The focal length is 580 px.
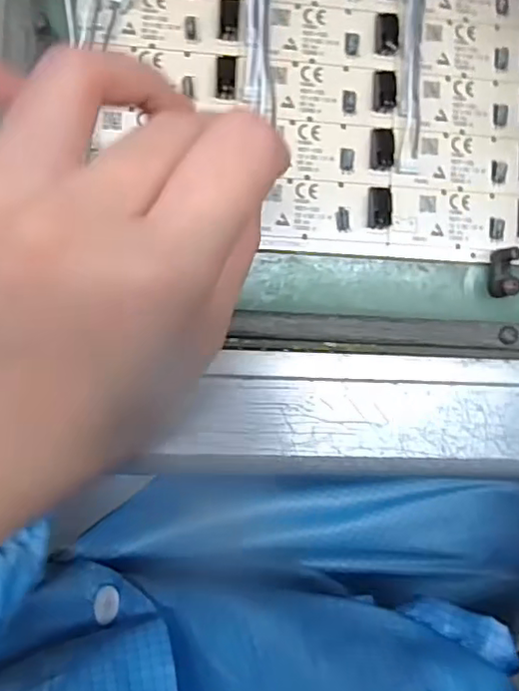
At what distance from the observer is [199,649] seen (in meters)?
0.286

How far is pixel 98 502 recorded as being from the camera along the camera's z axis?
0.434 m

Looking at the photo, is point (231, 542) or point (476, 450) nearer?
point (476, 450)

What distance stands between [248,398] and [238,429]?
0.012m

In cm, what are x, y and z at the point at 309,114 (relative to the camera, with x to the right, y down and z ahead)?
(2.1, -9.5, 23.3)

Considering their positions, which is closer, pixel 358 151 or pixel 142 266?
pixel 142 266

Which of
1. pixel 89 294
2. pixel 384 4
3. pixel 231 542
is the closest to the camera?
pixel 89 294

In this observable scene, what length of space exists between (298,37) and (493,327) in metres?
0.143

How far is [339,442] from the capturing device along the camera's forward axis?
0.756 ft

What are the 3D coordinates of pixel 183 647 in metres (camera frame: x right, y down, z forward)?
(-0.036, 0.141, 0.285)

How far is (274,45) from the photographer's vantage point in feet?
0.755

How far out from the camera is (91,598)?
0.353 m

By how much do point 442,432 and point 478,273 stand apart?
0.224 ft

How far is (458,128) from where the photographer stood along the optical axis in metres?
0.241

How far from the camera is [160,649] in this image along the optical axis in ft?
0.927

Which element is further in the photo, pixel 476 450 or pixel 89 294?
pixel 476 450

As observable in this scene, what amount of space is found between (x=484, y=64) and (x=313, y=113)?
0.077 m

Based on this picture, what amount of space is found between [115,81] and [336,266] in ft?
0.397

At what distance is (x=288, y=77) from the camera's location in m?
0.231

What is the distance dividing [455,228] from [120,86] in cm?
15.4

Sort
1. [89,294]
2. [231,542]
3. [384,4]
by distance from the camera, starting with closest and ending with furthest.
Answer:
[89,294]
[384,4]
[231,542]

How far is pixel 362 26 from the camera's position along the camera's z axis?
233 mm

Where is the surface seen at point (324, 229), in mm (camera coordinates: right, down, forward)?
(27, -48, 236)
